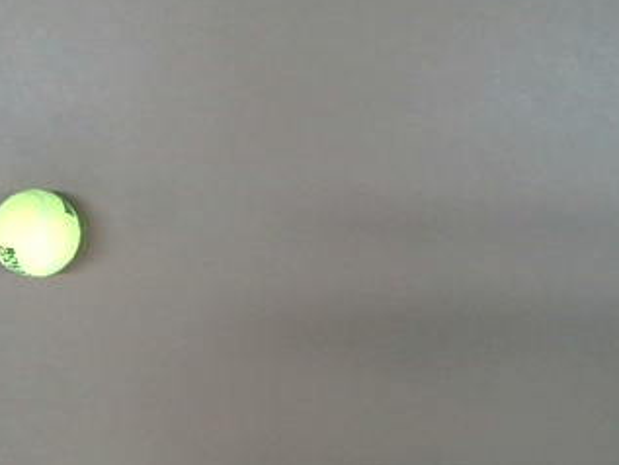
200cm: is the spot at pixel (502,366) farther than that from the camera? No.
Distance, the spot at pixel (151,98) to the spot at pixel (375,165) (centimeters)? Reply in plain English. The distance separating the spot at pixel (151,98) and the spot at pixel (375,165) is roughly 19.0cm.
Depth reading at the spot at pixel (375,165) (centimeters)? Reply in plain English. Along the camera's viewing axis, the spot at pixel (375,165) is 63.2cm out.
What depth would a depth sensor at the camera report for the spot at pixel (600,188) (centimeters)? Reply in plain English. The z-distance from the camera to the spot at pixel (600,188) is 66.4cm.
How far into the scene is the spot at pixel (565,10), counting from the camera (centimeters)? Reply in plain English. The distance between the lens and the spot at pixel (565,10) is 64.0cm.
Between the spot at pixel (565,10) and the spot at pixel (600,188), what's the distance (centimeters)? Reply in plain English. Measured point to point, the spot at pixel (565,10) and the spot at pixel (600,188) are 14.9cm apart.
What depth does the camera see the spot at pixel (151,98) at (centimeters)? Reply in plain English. The spot at pixel (151,98) has a depth from the camera of 59.7cm.
